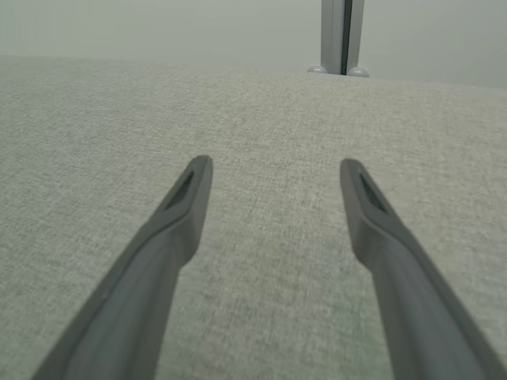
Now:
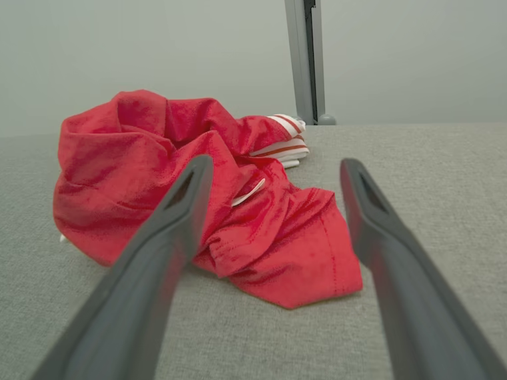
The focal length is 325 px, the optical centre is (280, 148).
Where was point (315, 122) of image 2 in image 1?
[343, 73]
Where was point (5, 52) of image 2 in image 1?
out of view
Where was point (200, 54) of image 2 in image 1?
out of view
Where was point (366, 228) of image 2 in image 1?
on the gripper
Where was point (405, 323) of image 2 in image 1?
on the gripper
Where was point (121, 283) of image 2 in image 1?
on the gripper
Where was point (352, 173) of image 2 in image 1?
on the gripper
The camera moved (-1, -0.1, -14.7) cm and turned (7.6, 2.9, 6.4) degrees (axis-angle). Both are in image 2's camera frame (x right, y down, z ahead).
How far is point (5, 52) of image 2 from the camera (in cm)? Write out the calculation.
Match in image 1: out of view, so can't triangulate
Estimated depth ≈ 80.8 cm
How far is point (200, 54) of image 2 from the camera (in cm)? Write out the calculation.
Match in image 1: out of view, so can't triangulate
Estimated depth ≈ 70.6 cm
